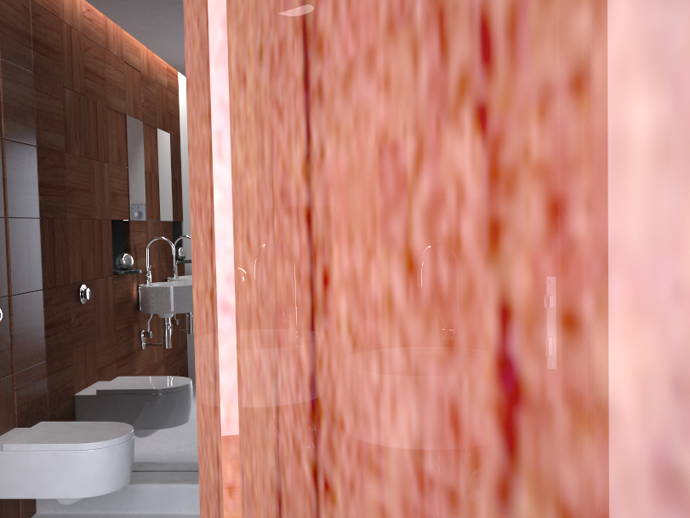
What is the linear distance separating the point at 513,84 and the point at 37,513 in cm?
350

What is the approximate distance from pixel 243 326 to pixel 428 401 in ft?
0.77

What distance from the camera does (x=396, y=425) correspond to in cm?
27

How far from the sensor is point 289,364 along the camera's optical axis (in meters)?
0.38

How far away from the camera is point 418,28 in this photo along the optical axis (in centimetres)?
24

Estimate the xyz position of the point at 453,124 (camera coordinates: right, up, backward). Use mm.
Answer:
(32, 40, -226)

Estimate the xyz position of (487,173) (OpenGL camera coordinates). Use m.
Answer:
(0.04, 0.02, -0.21)

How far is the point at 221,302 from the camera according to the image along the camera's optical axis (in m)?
0.51

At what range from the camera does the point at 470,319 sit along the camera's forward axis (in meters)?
0.22

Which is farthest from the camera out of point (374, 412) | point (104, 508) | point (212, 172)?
point (104, 508)

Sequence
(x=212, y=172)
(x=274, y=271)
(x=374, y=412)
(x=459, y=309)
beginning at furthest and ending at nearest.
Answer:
(x=212, y=172)
(x=274, y=271)
(x=374, y=412)
(x=459, y=309)

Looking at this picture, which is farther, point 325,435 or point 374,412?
point 325,435

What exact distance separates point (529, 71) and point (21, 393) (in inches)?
129

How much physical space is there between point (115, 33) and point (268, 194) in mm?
3165

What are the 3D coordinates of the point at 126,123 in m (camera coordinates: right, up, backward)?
(-0.96, 0.59, -3.28)

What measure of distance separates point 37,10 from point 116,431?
6.08 ft

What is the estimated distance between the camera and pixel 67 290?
10.9 ft

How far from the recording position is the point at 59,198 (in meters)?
3.31

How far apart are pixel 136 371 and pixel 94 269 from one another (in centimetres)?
49

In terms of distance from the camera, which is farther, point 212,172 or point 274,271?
point 212,172

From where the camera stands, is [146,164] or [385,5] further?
[146,164]

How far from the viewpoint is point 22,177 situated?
3.16 meters

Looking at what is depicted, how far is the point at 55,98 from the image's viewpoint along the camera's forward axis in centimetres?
329
